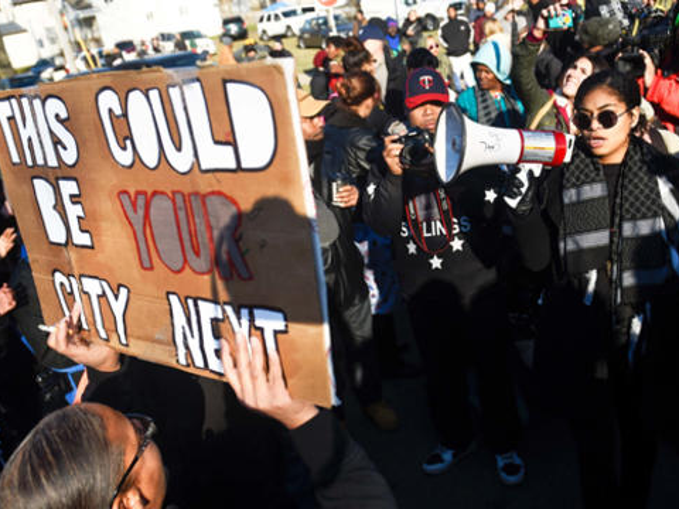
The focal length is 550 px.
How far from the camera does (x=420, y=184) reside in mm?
2705

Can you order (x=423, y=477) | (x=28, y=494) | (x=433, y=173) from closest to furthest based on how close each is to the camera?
1. (x=28, y=494)
2. (x=433, y=173)
3. (x=423, y=477)

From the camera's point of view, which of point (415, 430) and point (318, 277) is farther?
point (415, 430)

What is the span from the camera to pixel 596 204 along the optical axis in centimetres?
215

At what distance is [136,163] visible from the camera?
1646 millimetres

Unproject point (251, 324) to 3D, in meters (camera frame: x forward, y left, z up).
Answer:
(1.55, 0.25, -0.20)

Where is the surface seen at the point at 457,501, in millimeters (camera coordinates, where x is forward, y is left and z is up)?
(2905, -622, -1298)

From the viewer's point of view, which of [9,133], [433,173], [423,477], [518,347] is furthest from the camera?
[518,347]

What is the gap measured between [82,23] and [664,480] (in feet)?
187

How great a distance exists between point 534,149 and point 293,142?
105 cm

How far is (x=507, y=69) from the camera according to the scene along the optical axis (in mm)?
4510

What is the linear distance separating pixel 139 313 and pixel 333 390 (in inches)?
29.9

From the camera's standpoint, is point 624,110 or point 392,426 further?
point 392,426

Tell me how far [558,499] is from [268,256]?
87.7 inches

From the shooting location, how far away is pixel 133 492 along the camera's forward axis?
131cm

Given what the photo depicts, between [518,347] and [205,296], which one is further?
[518,347]

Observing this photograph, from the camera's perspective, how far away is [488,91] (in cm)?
396

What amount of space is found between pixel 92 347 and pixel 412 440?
2.08 metres

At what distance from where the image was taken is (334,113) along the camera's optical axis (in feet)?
12.5

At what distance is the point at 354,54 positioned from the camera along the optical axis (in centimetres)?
480

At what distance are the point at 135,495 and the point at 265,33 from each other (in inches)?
1365

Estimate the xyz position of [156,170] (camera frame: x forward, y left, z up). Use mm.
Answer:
(1609, 529, 243)

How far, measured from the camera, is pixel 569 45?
6.12 metres
